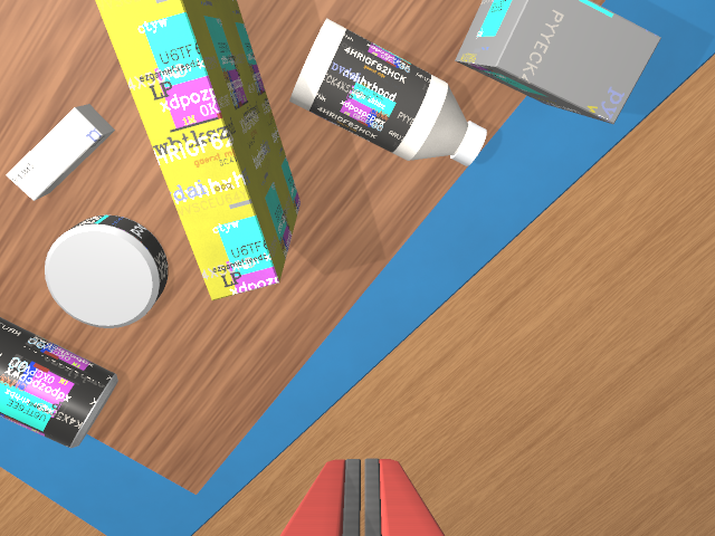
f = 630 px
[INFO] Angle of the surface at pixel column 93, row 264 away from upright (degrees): 90
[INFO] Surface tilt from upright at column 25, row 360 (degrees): 32
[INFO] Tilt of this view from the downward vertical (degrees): 20
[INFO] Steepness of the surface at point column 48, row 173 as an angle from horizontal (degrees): 0
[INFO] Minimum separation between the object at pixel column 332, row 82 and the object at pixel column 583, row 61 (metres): 0.017
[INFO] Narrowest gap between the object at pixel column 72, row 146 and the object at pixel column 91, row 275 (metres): 0.030
